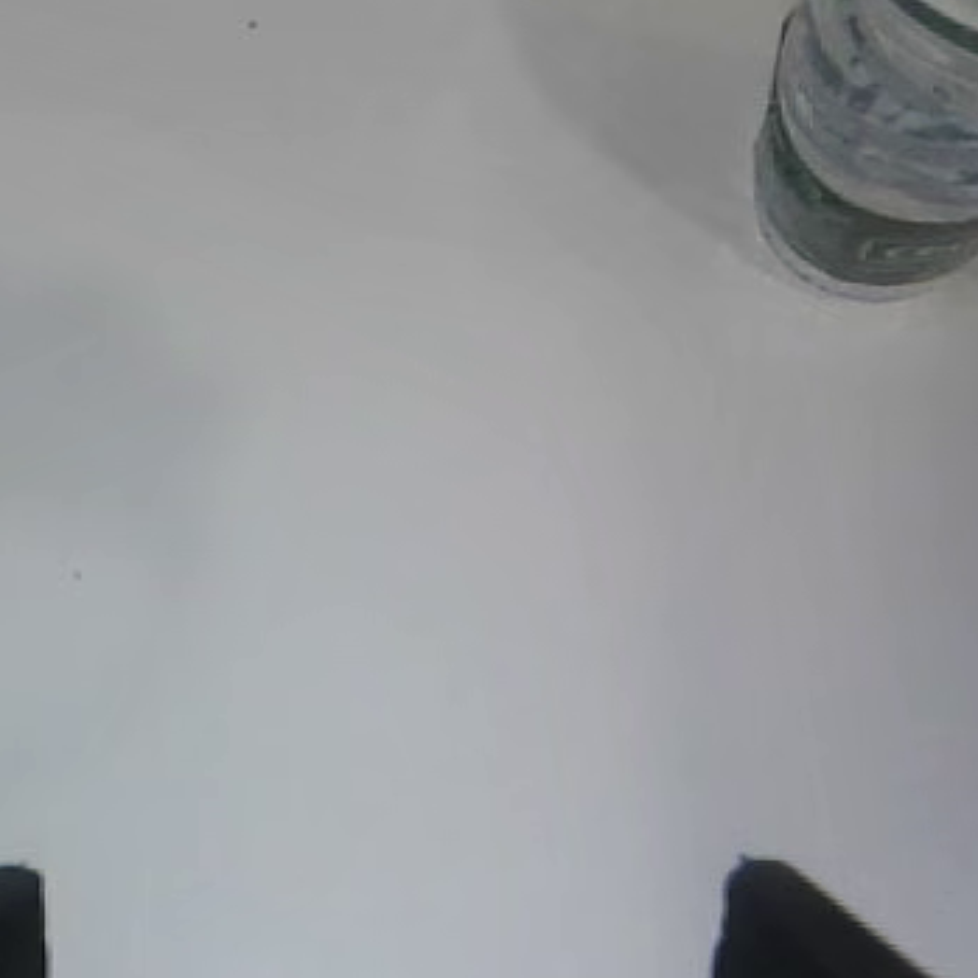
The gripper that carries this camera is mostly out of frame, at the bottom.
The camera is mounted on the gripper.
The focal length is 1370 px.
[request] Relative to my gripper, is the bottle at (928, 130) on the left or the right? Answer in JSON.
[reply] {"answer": "right"}
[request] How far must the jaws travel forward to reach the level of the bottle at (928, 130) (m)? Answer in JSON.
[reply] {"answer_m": 0.15}
